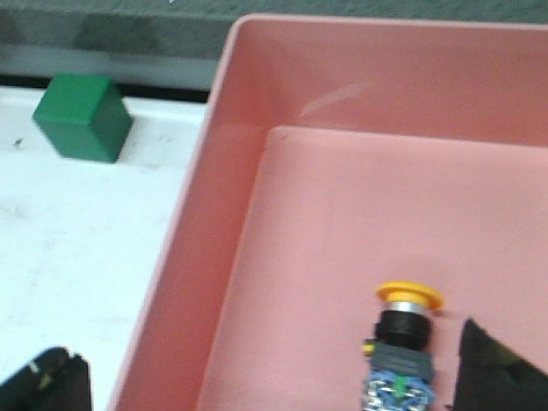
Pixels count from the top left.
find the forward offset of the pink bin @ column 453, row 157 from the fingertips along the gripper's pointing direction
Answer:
11.9 in
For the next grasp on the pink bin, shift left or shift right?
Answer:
right
